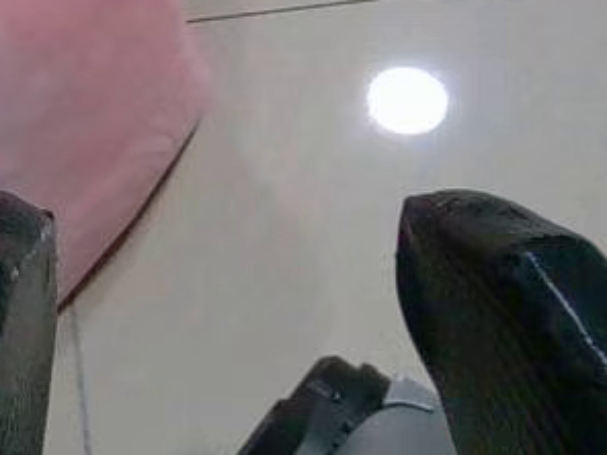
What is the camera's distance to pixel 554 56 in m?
0.686

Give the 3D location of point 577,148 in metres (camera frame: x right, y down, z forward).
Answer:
(0.198, -0.060, 0.651)

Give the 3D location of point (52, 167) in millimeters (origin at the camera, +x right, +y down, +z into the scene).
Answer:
(-140, -33, 450)

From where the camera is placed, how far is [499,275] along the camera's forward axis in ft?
0.253

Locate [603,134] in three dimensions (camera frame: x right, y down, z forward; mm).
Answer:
(220, -71, 660)

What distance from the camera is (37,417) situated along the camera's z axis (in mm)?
84

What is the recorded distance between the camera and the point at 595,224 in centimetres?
62.5

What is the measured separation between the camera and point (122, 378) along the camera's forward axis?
55.3 centimetres

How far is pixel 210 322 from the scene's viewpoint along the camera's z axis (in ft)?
1.887

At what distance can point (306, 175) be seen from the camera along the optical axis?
0.622m

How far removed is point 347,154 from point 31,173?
0.265 meters

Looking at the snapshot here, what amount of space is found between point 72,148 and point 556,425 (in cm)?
42.0

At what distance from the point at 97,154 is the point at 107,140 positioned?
0.036 ft

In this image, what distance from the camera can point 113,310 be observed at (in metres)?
0.567

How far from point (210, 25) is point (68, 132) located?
0.805ft

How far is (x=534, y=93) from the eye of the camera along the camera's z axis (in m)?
0.668

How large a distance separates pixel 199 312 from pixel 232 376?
0.048m
